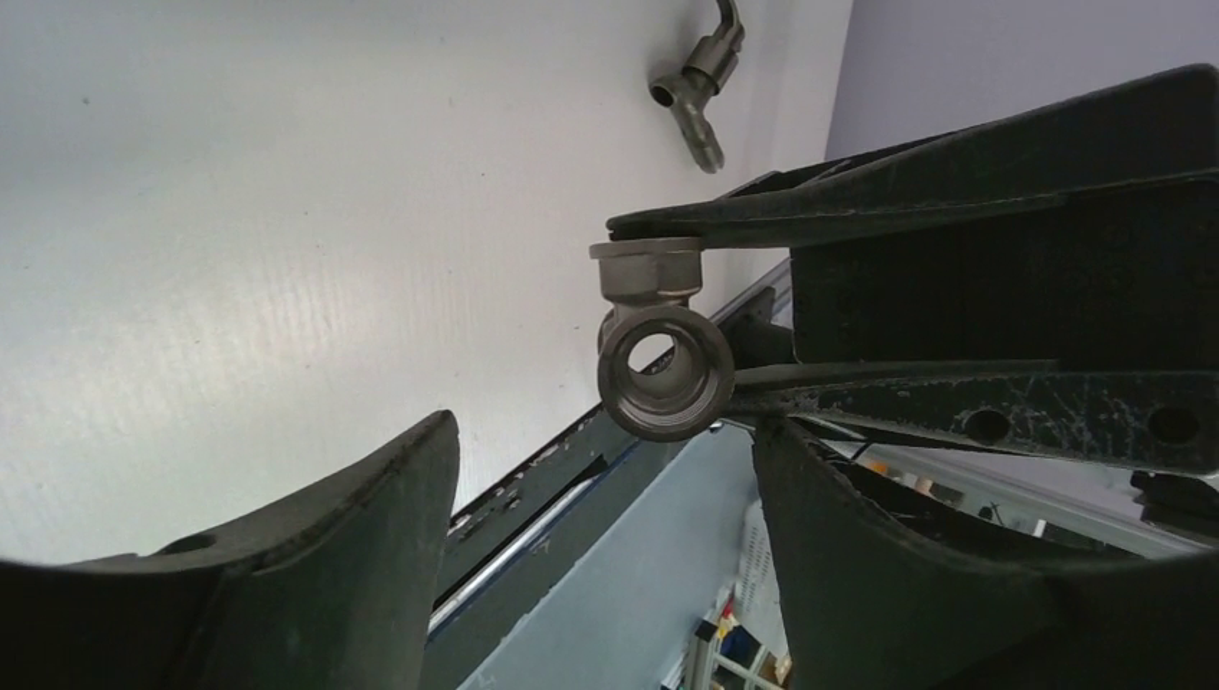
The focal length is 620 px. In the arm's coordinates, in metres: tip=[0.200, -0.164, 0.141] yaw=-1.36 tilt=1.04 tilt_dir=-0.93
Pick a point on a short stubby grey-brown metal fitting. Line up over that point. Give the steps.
Short stubby grey-brown metal fitting: pixel (661, 403)
Going straight down, the gripper lands at: (280, 297)
Gap right in the picture ≈ -0.012 m, ignoring height (the point only appears right of the landing spot because of the viewpoint)
Gap up in the picture ≈ 0.020 m, ignoring height (the point only appears below the landing spot because of the viewpoint)
Picture right, in the arm's axes = (cos(yaw), sin(yaw)) = (cos(-1.36), sin(-1.36)) = (0.209, -0.978)
Picture up, in the arm's axes = (-sin(yaw), cos(yaw)) = (0.978, 0.209)
Move = gap right × picture right + gap up × picture up = -0.012 × (0.209, -0.978) + 0.020 × (0.978, 0.209) = (0.017, 0.016) m
New position = tip + move = (0.200, -0.164) + (0.017, 0.016) = (0.217, -0.148) m
Length of the move = √(0.017² + 0.016²) = 0.023 m
Lined up before moving (within 0.02 m)? 0.023 ≥ 0.02, so no
